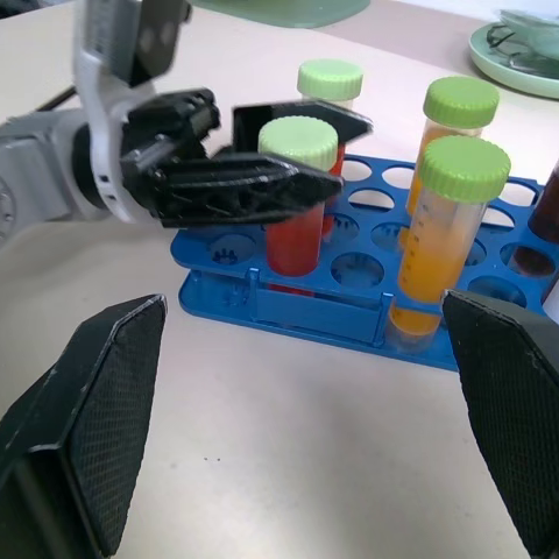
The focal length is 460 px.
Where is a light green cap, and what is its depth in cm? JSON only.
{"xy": [325, 78], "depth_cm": 23.0}
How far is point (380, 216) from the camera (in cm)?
26.8
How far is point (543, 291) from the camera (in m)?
0.22
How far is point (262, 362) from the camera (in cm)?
24.4
